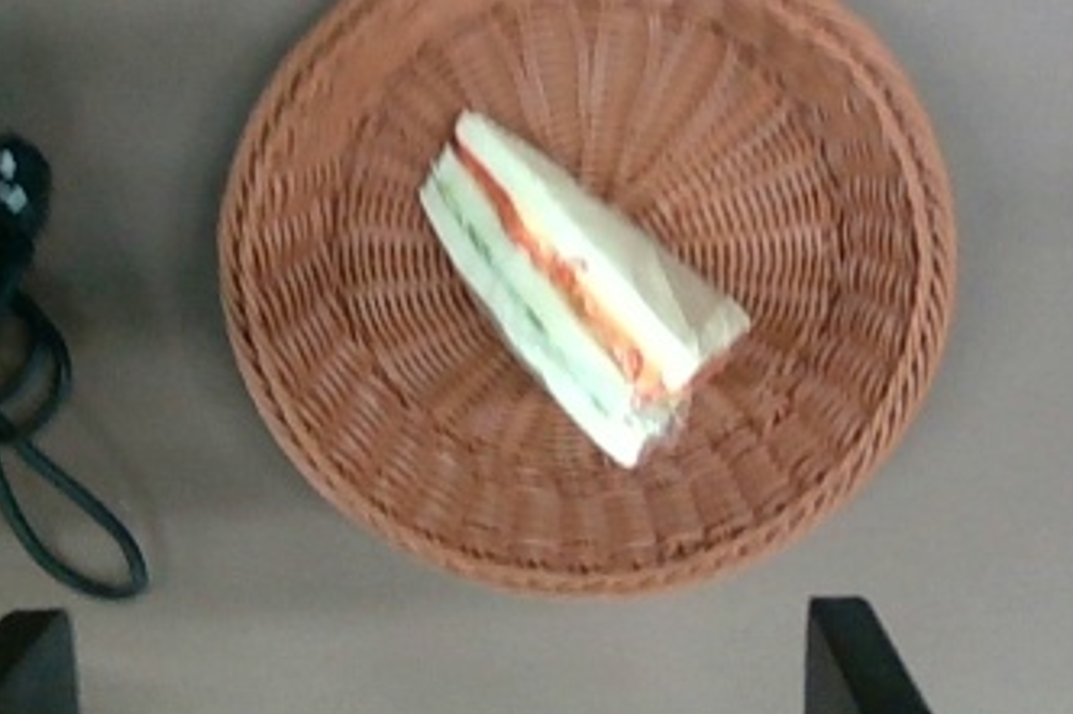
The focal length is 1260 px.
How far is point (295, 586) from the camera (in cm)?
60.6
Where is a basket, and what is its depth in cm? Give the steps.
Position in the image: (337, 389)
Edge pixels: (221, 253), (958, 253)
Apparent size = 958 − 221 = 737 px
True size ≈ 29.2 cm
Distance = focal length × true size / apparent size = 1260 × 29.2 / 737 = 49.9 cm
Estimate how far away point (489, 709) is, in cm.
63.2
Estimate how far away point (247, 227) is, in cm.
49.3
